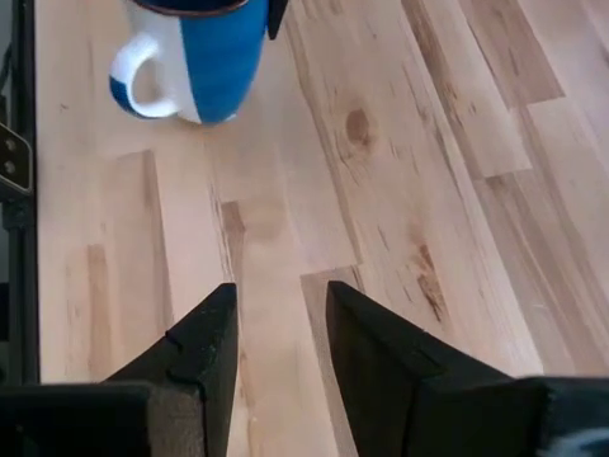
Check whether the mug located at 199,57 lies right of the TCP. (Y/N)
N
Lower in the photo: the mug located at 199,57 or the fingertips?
The fingertips are lower in the photo.
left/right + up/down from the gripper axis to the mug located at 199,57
Move 3.8 centimetres left and 6.6 centimetres up.
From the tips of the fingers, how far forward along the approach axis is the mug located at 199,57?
It's 16.3 centimetres.
